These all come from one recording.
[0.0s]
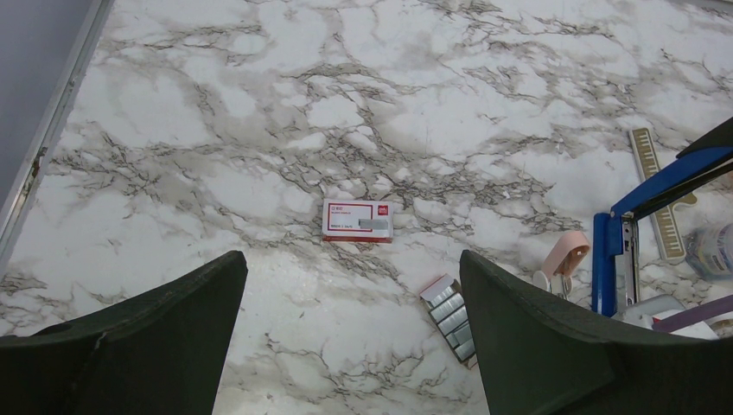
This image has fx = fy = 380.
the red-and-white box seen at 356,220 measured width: 3.9cm
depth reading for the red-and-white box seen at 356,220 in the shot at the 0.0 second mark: 35.9cm
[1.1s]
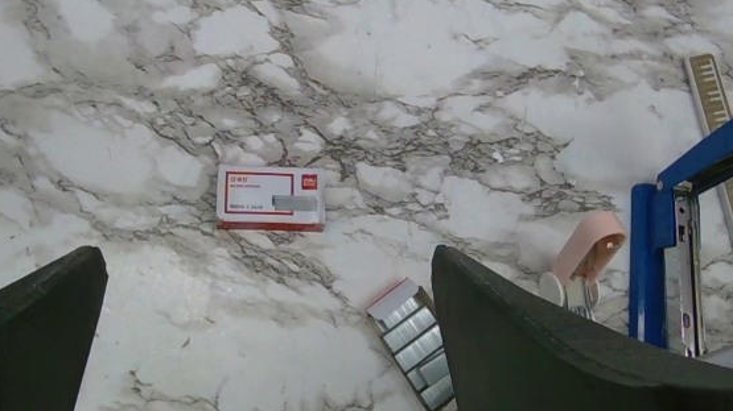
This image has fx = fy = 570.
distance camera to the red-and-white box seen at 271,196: 35.9cm
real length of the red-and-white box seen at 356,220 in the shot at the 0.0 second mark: 6.6cm
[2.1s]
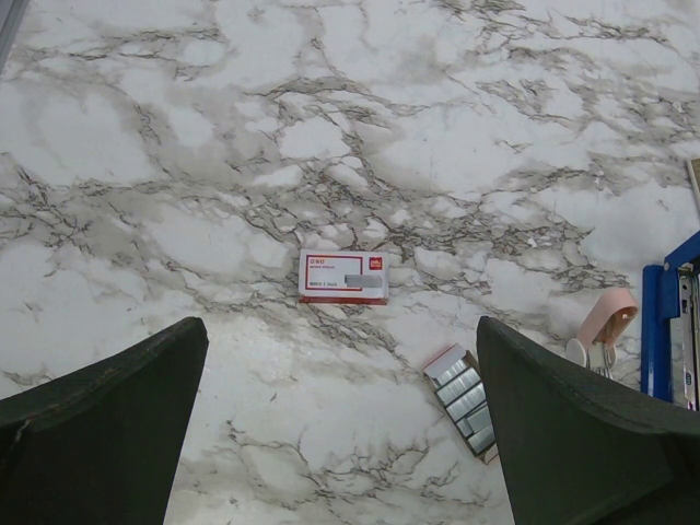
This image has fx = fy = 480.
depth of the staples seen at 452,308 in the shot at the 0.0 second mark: 35.9cm
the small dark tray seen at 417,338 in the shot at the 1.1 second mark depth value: 35.6cm
